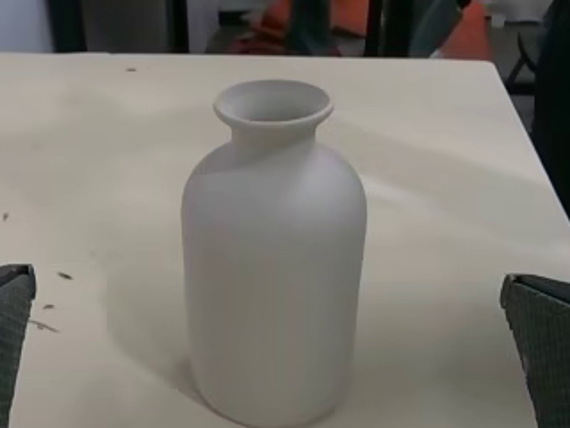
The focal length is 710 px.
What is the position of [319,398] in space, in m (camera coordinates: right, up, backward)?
(0.014, -0.077, -0.292)

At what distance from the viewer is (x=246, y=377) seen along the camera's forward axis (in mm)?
280

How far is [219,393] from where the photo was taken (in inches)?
11.39

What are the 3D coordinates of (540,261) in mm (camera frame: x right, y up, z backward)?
(144, -27, -412)

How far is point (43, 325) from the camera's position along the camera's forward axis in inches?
13.54

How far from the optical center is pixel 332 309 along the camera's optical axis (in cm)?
27.8

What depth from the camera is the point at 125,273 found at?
0.39 m

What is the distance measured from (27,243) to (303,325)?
0.709ft

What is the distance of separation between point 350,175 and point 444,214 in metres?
0.19

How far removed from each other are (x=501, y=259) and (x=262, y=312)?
19.6cm

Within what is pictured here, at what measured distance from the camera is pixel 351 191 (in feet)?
0.90

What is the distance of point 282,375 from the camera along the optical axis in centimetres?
28.0

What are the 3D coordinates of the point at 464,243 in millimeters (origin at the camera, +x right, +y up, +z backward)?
(105, -18, -426)

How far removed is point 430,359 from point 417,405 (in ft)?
0.10

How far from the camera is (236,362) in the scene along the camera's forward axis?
27.8 cm

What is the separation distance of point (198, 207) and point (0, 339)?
0.18m

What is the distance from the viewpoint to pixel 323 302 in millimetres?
273
